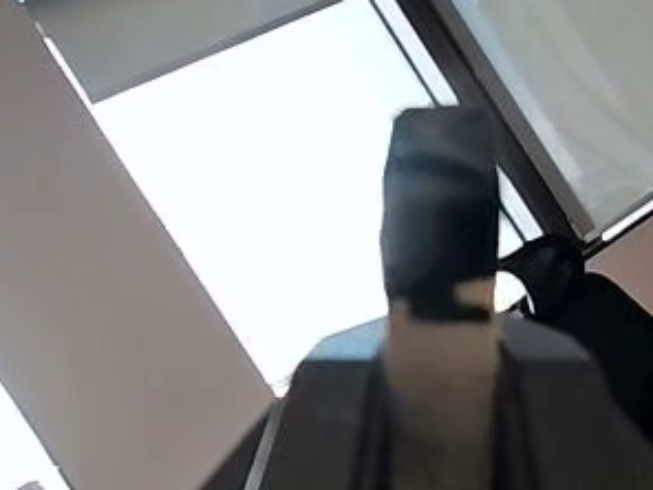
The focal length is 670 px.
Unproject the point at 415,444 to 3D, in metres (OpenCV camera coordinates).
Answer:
(0.011, 0.024, 0.078)

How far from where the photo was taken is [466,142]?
7.5 centimetres

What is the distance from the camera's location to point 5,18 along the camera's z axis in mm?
1897

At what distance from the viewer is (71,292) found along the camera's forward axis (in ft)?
5.814

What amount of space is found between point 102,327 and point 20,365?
20.0cm

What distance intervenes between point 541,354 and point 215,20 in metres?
2.249

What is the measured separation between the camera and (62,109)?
6.124ft

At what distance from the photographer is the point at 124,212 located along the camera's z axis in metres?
1.834

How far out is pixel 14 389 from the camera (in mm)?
1707

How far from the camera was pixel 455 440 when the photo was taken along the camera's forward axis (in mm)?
77

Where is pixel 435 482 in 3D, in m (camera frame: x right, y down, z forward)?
(0.013, 0.029, 0.079)

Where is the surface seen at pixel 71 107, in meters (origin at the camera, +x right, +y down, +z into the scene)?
(-0.638, -0.343, 1.872)

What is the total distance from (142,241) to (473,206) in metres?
1.820

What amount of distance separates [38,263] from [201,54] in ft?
2.637

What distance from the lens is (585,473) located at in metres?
0.063

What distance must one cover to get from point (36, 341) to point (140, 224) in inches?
14.89

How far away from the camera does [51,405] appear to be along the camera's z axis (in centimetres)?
170.5
